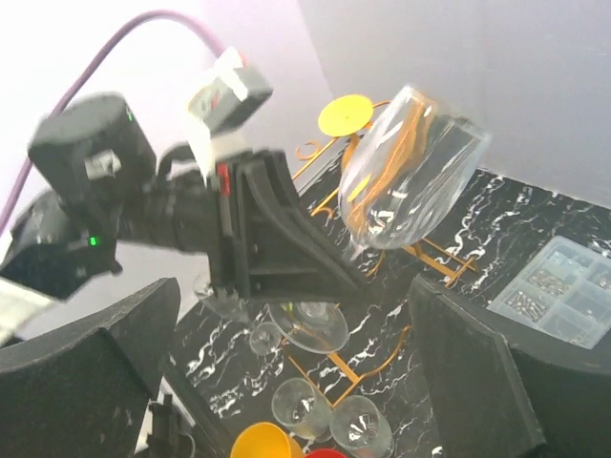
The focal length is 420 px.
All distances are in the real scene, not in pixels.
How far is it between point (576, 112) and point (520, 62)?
0.113 m

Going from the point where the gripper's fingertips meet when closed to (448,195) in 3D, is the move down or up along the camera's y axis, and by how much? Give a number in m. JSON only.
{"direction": "up", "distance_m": 0.039}

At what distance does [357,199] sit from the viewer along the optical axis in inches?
10.42

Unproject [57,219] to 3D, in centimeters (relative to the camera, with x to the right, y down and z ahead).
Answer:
(-19.3, -0.7, 31.7)

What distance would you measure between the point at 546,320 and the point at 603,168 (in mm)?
272

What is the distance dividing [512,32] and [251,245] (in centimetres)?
56.5

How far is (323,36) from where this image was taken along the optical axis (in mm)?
910

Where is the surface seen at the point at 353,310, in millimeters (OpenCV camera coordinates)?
(89, 152, 769)

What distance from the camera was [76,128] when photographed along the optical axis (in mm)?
266

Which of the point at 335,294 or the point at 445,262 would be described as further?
the point at 445,262

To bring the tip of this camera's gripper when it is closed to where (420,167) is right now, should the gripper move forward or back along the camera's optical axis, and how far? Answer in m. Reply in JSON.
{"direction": "forward", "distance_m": 0.091}

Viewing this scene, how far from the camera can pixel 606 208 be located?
0.707 meters

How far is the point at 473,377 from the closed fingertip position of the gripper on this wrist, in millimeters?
74

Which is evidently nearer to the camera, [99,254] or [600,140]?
[99,254]

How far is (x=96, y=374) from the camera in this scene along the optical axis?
87 mm

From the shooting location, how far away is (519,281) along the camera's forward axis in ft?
2.132

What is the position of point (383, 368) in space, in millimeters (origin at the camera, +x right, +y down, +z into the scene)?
(128, 230, 678)

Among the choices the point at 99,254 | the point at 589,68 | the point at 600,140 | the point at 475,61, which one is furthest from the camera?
the point at 475,61

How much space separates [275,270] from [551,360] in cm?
22.9

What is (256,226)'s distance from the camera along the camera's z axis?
287 millimetres

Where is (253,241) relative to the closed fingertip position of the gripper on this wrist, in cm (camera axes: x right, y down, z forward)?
(-2.6, -1.0, 14.1)

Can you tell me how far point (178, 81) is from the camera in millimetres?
779

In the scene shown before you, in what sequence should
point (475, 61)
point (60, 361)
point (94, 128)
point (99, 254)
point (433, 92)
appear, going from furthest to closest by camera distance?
point (433, 92) > point (475, 61) > point (99, 254) > point (94, 128) > point (60, 361)

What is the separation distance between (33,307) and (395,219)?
0.310 metres

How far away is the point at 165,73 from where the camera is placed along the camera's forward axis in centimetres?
75.9

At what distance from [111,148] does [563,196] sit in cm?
76.4
